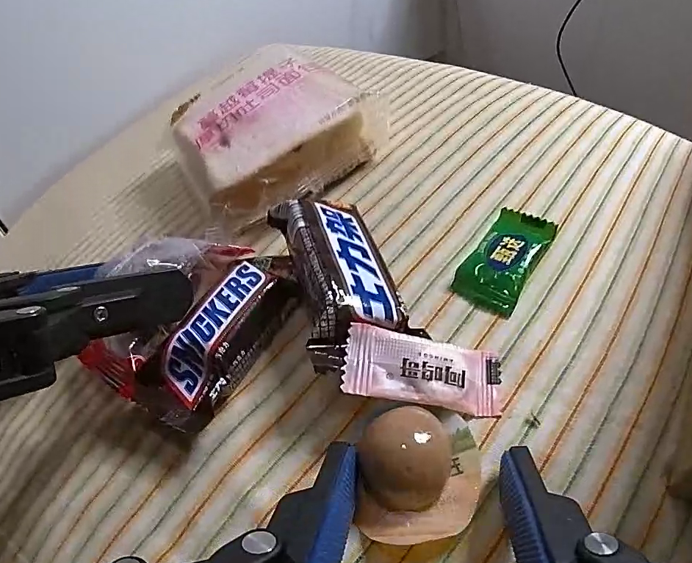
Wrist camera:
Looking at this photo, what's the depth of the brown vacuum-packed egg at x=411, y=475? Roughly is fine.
107 millimeters.
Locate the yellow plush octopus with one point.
I can't tell, because I don't see any yellow plush octopus.
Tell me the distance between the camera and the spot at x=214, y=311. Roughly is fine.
151 millimeters.
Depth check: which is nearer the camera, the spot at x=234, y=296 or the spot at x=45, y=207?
The spot at x=234, y=296.
